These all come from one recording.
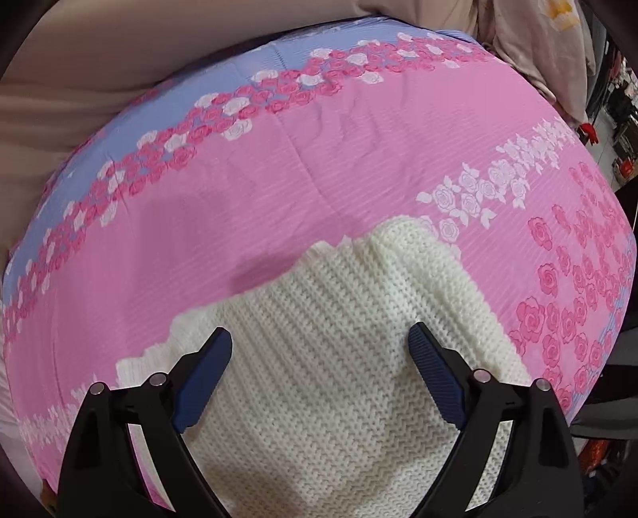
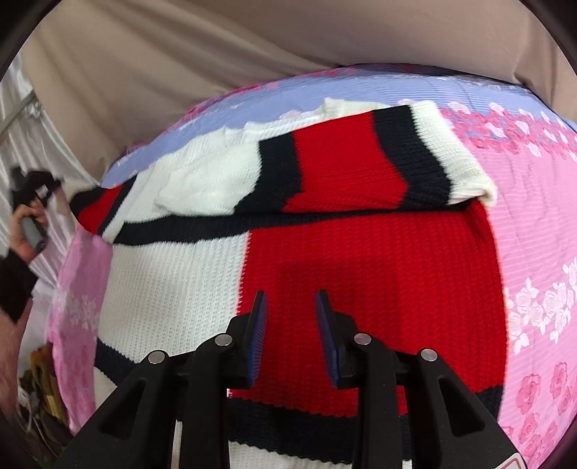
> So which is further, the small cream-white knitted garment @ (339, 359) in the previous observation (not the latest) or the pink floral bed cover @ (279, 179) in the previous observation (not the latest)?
That would be the pink floral bed cover.
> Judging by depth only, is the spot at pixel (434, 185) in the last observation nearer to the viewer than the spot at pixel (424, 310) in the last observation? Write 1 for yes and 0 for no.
0
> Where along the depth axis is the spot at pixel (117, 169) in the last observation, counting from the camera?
The camera is 49.4 cm from the spot at pixel (117, 169) in the last observation.
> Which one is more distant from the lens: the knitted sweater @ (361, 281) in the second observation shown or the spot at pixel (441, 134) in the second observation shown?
The spot at pixel (441, 134) in the second observation shown lies farther out.
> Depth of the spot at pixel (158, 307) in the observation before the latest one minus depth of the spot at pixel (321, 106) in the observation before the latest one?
Estimated -6.6 cm.
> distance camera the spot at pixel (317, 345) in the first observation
11.3 cm, roughly.
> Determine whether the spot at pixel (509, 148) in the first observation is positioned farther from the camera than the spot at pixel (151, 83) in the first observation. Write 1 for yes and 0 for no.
0
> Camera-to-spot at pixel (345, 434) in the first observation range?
Roughly 9.1 cm from the viewpoint.
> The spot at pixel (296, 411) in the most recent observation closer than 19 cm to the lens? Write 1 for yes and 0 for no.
1
